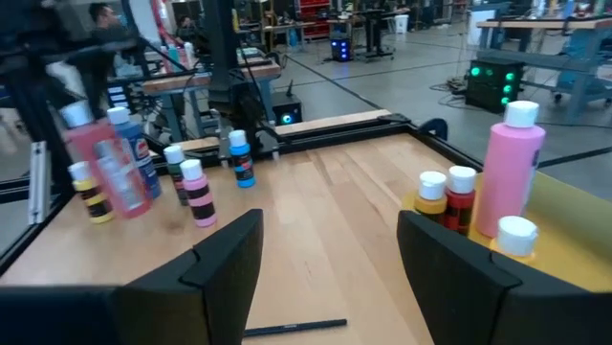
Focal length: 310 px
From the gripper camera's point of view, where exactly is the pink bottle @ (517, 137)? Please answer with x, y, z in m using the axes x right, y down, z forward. (0.221, -0.034, 0.319)
